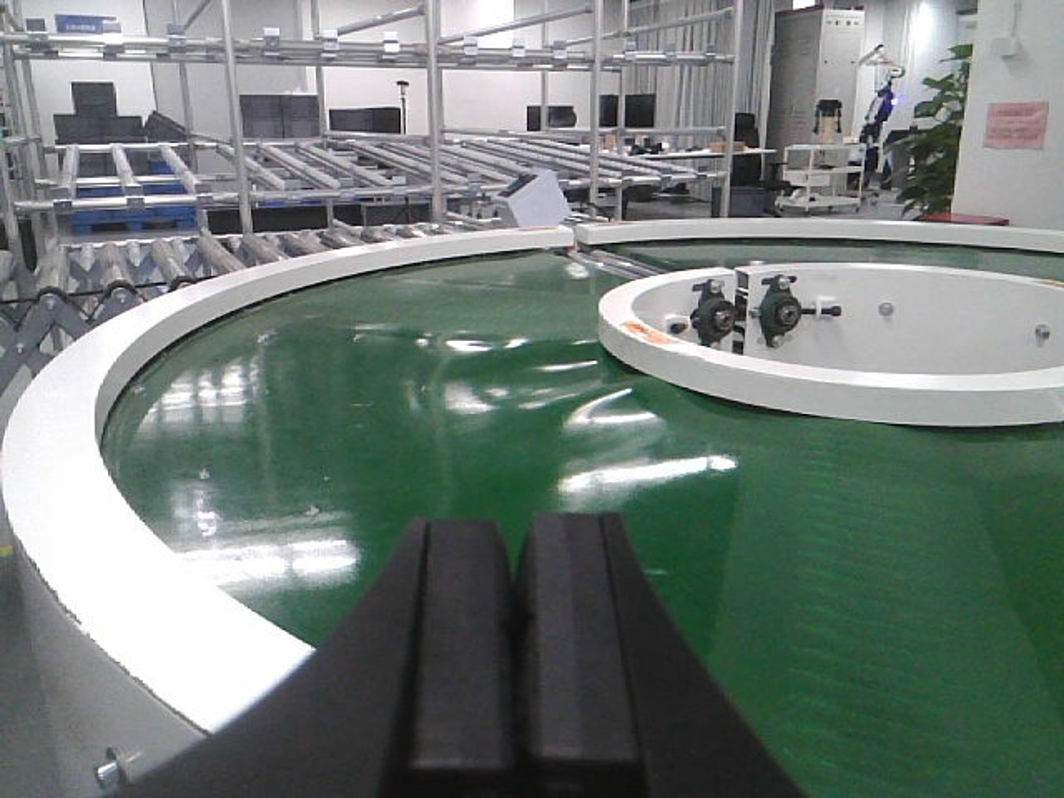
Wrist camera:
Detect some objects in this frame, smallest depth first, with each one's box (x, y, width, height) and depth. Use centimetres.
black metal valve: [690, 279, 46, 67]; 112.4 cm
black metal valve: [751, 274, 92, 73]; 116.7 cm

